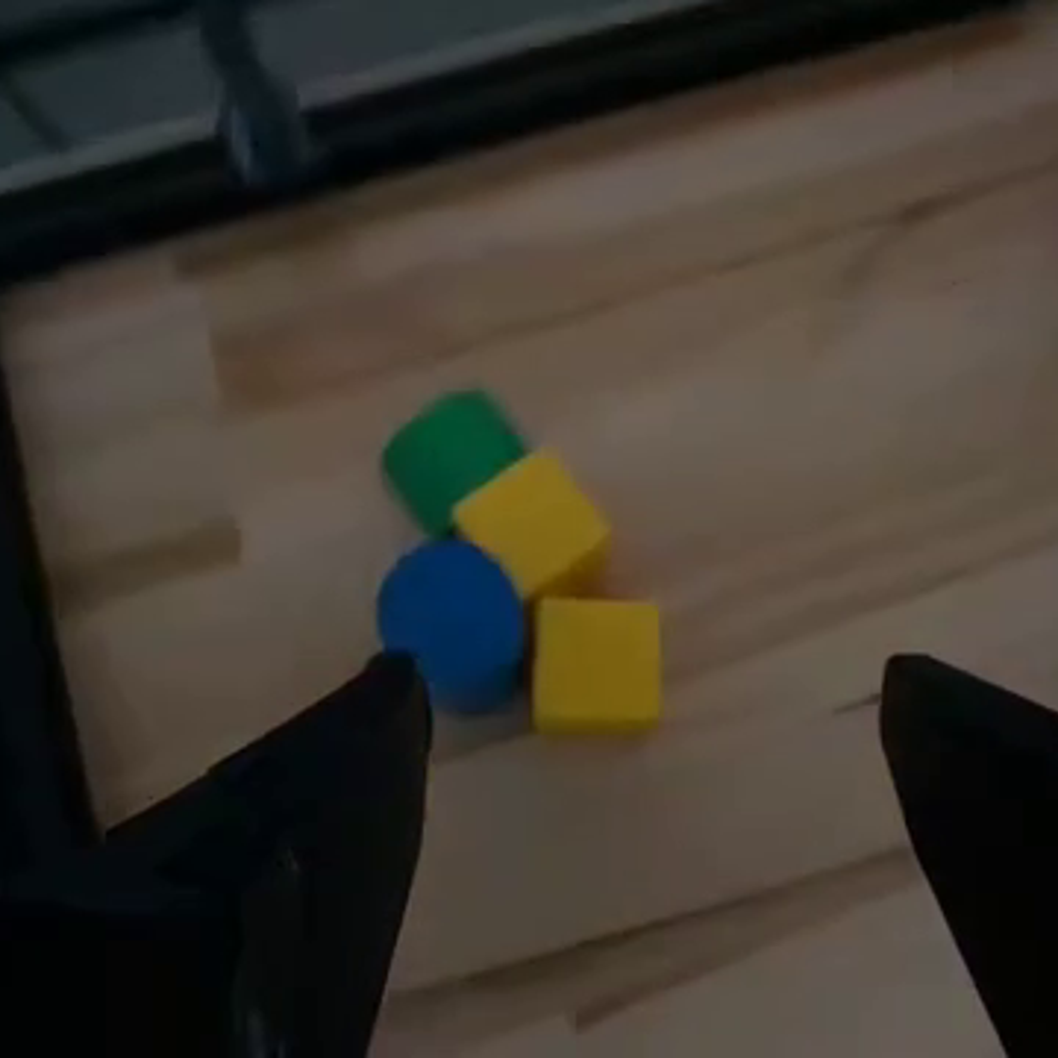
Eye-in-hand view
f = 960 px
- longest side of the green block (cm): 3.4
